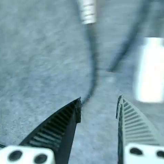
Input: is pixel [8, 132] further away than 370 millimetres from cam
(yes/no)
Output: no
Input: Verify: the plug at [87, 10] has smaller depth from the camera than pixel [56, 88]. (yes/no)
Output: yes
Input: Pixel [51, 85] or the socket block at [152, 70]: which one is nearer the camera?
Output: The closer one is the socket block at [152, 70].
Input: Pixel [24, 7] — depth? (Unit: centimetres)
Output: It's about 15 centimetres away.
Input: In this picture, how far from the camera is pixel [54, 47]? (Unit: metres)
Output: The depth is 0.16 metres.
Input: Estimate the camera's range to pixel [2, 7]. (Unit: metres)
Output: Roughly 0.15 metres.
